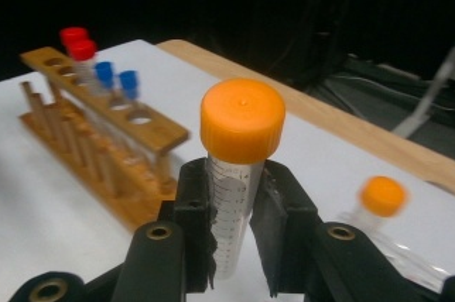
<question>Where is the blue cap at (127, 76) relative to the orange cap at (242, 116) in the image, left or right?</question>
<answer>Left</answer>
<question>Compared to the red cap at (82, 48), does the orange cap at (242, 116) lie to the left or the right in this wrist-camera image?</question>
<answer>Right</answer>
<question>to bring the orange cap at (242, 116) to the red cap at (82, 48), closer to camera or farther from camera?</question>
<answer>Farther</answer>
